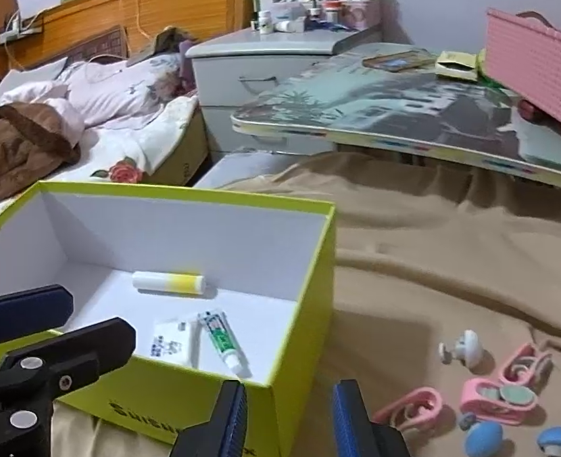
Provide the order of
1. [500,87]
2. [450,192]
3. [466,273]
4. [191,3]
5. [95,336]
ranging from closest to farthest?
1. [95,336]
2. [466,273]
3. [450,192]
4. [500,87]
5. [191,3]

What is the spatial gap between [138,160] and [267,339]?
773mm

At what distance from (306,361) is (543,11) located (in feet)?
4.287

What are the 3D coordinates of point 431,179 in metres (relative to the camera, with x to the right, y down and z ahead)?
(0.180, -0.062, 0.477)

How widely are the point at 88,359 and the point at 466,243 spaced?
0.350 meters

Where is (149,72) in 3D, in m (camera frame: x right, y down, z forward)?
(-0.399, -0.488, 1.178)

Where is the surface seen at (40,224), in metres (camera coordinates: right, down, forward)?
(-0.224, -0.010, 0.345)

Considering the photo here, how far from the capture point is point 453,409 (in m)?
0.234

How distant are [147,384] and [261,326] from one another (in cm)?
13.3

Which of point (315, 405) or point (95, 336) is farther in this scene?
point (315, 405)

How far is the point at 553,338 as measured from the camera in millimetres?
259

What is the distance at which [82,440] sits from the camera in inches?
9.16

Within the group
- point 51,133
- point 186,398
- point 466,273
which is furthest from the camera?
point 51,133

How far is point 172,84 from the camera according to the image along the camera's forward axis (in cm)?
119.8

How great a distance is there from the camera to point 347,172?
49.6 cm

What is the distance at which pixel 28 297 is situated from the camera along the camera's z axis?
0.472ft

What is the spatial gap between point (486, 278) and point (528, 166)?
0.126 metres

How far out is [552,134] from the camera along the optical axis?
1.366 feet

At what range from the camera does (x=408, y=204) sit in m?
0.433

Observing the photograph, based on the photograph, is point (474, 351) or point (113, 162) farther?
point (113, 162)

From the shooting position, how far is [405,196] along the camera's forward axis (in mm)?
452

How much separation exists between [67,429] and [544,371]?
34.1 centimetres

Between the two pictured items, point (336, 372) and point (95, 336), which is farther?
point (336, 372)
